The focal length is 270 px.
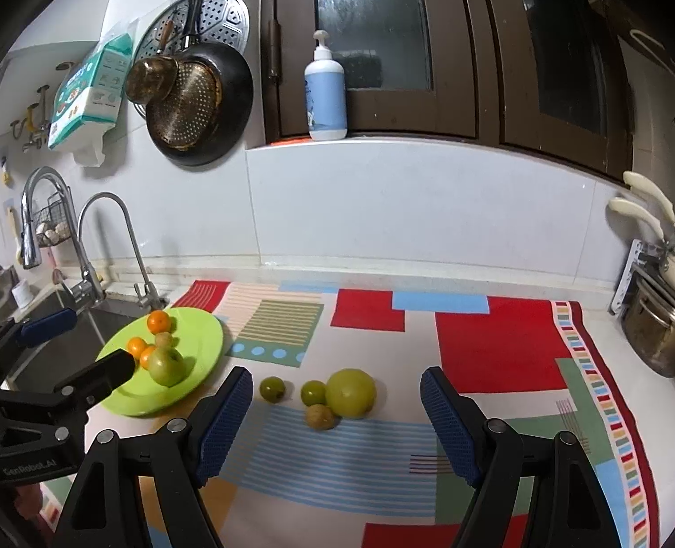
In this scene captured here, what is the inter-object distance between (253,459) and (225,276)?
36.3 cm

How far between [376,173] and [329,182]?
71mm

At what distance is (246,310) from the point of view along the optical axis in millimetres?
426

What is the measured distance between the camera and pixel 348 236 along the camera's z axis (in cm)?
43.2

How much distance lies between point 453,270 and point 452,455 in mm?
377

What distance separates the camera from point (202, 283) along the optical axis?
0.486 m

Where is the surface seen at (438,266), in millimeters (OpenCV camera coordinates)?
(162, -14, 420)

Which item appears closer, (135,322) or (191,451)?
(191,451)

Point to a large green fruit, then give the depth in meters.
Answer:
(350, 393), 0.229 meters

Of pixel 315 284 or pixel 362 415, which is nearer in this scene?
pixel 362 415

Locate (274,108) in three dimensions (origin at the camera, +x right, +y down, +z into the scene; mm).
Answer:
(-111, -296, 414)

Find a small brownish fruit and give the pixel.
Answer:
(164, 340)

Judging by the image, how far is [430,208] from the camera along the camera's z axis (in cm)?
38.5

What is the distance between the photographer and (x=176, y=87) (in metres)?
0.305

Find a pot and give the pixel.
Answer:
(657, 331)

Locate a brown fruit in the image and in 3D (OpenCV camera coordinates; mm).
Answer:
(320, 416), at (-15, 130, 225)

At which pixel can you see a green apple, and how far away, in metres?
(167, 366), 0.256 metres

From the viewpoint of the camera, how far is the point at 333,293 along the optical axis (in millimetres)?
440

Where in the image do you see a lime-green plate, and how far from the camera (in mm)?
[199,344], 338 mm

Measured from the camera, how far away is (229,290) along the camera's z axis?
468mm

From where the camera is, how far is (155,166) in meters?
0.427

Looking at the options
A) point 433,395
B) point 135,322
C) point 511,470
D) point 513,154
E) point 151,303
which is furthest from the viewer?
point 151,303

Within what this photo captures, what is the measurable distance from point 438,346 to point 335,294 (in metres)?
0.184
